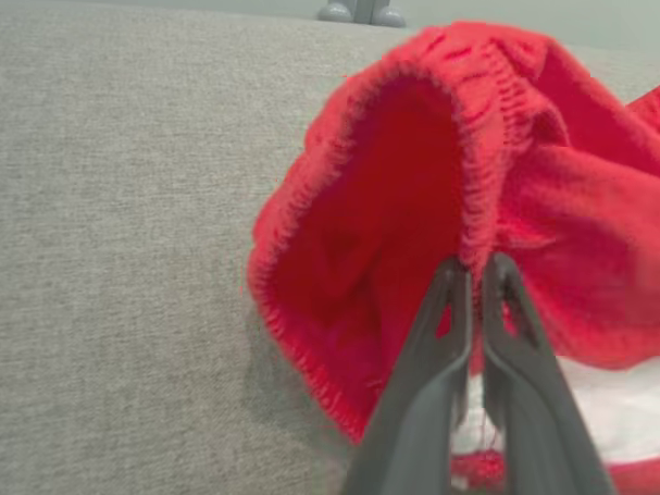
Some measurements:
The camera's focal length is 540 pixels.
- please estimate depth for the spot at pixel (224, 209)
[A] 481mm [B] 739mm [C] 204mm [D] 313mm
- C
- please estimate depth for the spot at pixel (171, 140)
[A] 118mm [B] 226mm [C] 62mm [D] 32mm
- B
- please estimate depth for the spot at pixel (611, 384)
[A] 524mm [B] 68mm [C] 265mm [D] 134mm
- D
- please estimate depth for the spot at pixel (299, 325)
[A] 241mm [B] 141mm
- B
- please estimate depth for the spot at pixel (160, 51)
[A] 79mm [B] 147mm [C] 274mm
- C
- please estimate depth for the spot at pixel (83, 301)
[A] 333mm [B] 173mm
- B
- What distance is the spot at pixel (166, 382) from the camera at?
[A] 160mm [B] 237mm [C] 108mm
- A
- How much is the distance from the spot at pixel (299, 325) to the spot at pixel (166, 382)?
[A] 45mm [B] 89mm [C] 178mm [D] 22mm
- A
